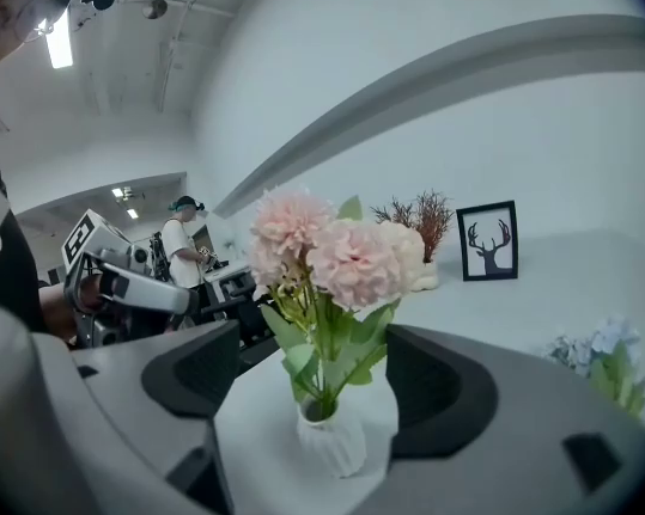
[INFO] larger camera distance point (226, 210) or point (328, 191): Point (226, 210)
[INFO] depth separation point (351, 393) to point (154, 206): 280 cm
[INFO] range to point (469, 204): 59 cm
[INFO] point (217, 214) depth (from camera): 221 cm
